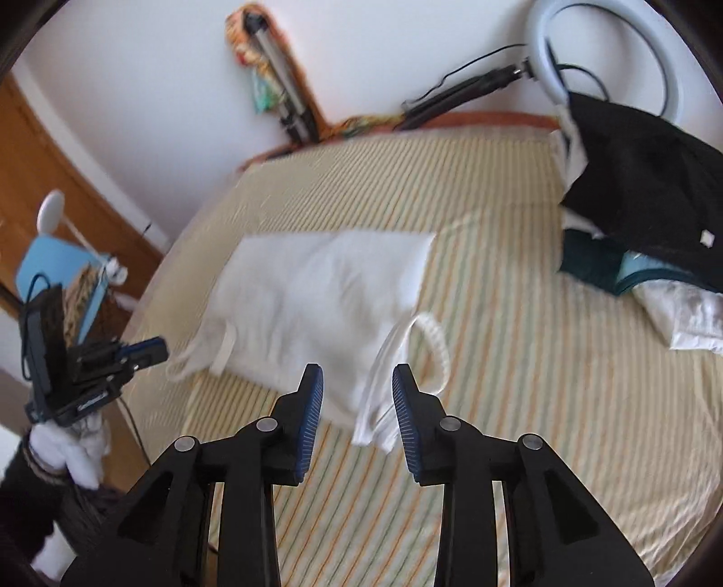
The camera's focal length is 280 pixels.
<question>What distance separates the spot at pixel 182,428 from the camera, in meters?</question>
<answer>0.237m.</answer>
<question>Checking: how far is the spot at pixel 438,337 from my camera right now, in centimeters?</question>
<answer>19.0cm.</answer>
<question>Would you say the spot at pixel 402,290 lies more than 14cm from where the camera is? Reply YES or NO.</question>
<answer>YES.</answer>
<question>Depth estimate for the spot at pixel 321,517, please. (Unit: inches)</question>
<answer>5.9in.</answer>
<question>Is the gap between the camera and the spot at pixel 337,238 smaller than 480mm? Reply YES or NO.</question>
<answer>YES.</answer>
